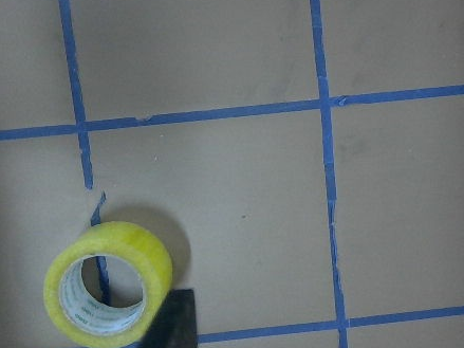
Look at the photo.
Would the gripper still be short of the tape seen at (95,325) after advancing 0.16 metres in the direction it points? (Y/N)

Y

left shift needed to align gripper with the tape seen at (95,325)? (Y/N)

Y

